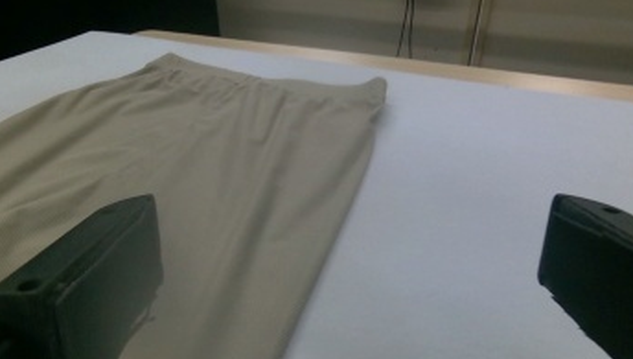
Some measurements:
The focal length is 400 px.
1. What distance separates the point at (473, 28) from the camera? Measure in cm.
140.7cm.
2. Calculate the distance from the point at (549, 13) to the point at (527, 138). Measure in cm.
128.4cm.
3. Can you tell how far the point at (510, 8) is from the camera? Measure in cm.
133.7cm.
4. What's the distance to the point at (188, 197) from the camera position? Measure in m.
0.252m.
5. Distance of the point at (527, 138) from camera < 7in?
No.
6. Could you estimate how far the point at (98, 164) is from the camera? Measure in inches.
11.4in.
